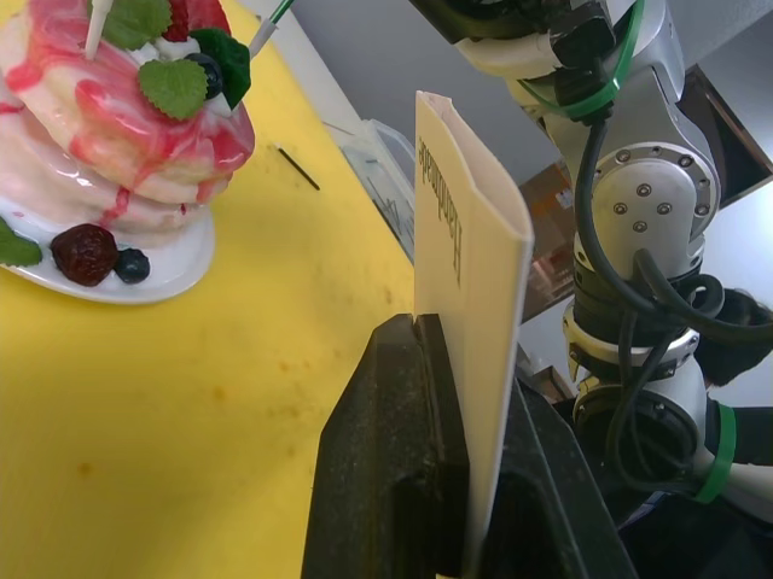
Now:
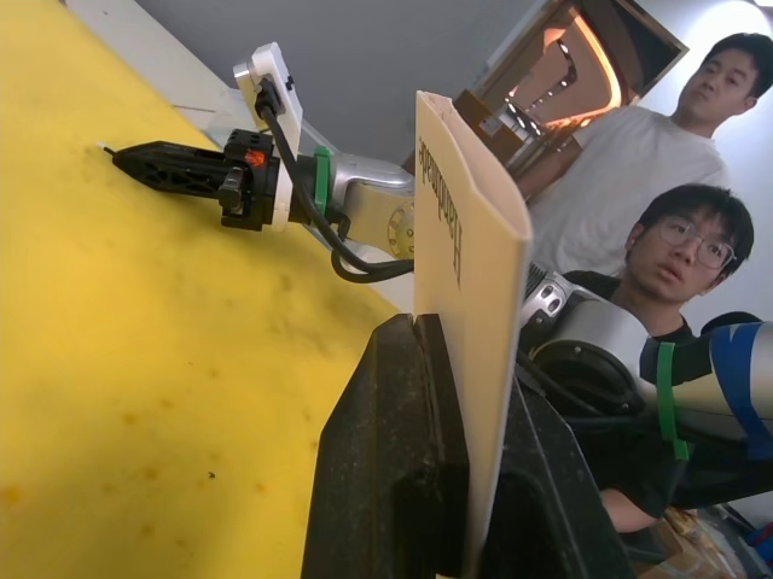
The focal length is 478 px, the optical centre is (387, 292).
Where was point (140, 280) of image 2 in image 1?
[295, 262]
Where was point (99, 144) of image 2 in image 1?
[276, 144]
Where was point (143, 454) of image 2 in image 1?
[291, 396]
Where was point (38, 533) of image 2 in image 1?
[232, 427]
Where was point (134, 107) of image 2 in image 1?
[298, 118]
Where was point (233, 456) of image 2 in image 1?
hidden
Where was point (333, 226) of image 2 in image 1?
hidden
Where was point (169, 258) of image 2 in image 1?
[314, 251]
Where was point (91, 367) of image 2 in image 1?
[264, 319]
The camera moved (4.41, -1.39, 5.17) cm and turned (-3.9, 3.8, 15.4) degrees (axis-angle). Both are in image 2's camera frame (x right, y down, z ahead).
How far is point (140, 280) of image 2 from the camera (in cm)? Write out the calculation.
In image 1: (295, 262)
Lens distortion: small
Without the rotation = (295, 262) rotated by (3.9, -3.8, -15.4) degrees = (252, 259)
Parallax in x = 252 - 140 = 112 px
Pixels from centre = 252 - 387 = -135 px
Depth = (focal length * move right - pixels from centre * move ahead) / parallax = (478 * 4.41 - (-135) * 5.17) / 112 = (2107.98 - (-697.95)) / 112 = 2805.93 / 112 = 25.1 cm
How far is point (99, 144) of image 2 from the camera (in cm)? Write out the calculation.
In image 1: (276, 144)
Lens distortion: small
Without the rotation = (276, 144) rotated by (3.9, -3.8, -15.4) degrees = (198, 145)
Parallax in x = 198 - 99 = 99 px
Pixels from centre = 198 - 387 = -189 px
Depth = (focal length * move right - pixels from centre * move ahead) / parallax = (478 * 4.41 - (-189) * 5.17) / 99 = (2107.98 - (-977.13)) / 99 = 3085.11 / 99 = 31.2 cm
